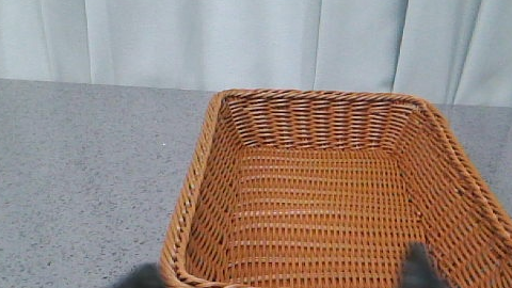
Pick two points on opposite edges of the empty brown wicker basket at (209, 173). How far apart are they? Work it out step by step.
True span ≈ 24.4 cm
Edges: (173, 215), (508, 215)
Apparent span = 508 − 173 = 335 px
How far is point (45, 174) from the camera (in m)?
0.526
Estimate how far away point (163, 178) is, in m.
0.535
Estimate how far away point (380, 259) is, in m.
0.426
